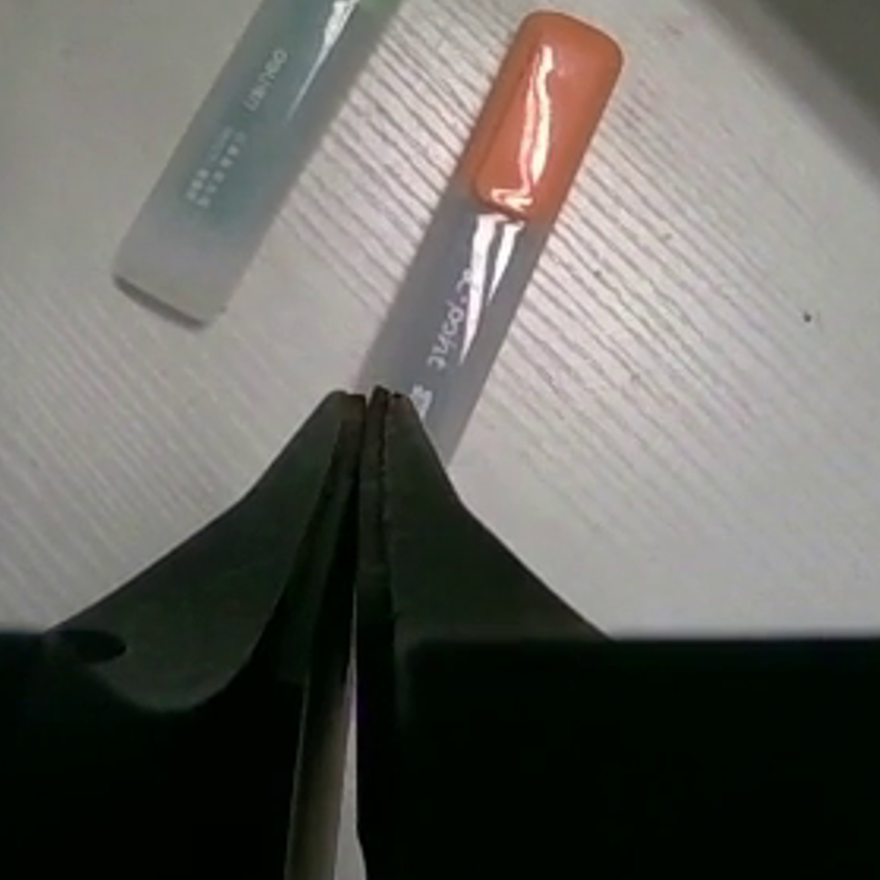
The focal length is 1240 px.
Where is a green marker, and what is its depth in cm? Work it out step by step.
Position in the image: (294, 55)
Opposite edges: (247, 28), (348, 87)
Size in the image = sqrt((348 - 247)^2 + (87 - 28)^2) = 117 px
Actual size ≈ 2.4 cm
Depth = focal length * actual size / size in the image = 1240 * 2.4 / 117 = 25.4 cm
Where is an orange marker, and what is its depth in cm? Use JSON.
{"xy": [499, 222], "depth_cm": 25.1}
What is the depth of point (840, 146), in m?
0.272
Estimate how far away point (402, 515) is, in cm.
10.5
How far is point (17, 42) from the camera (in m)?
0.264
